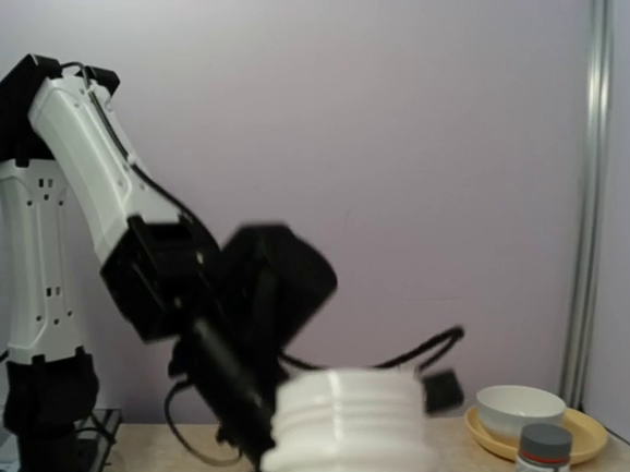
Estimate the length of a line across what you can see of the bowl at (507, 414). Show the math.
Real span ~ 10.8 cm
Edges: (479, 414), (562, 414)
Span in the image = 562 - 479 = 83 px
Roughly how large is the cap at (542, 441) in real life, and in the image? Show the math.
Real span ~ 4.9 cm
Edges: (520, 438), (571, 445)
Span in the image = sqrt((571 - 520)**2 + (445 - 438)**2) = 51 px
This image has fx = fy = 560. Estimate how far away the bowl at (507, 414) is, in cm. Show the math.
Distance = focal length * real span / span in the image = 560 * 10.8 / 83 = 72.9 cm
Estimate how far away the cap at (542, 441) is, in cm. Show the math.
Distance = focal length * real span / span in the image = 560 * 4.9 / 51 = 53.8 cm
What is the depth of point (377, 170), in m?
0.804
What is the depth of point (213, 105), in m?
0.737
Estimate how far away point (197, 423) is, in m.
0.790
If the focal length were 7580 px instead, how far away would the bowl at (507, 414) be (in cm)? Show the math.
Distance = focal length * real span / span in the image = 7580 * 10.8 / 83 = 986.3 cm
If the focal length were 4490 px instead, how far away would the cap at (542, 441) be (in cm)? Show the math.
Distance = focal length * real span / span in the image = 4490 * 4.9 / 51 = 431.4 cm
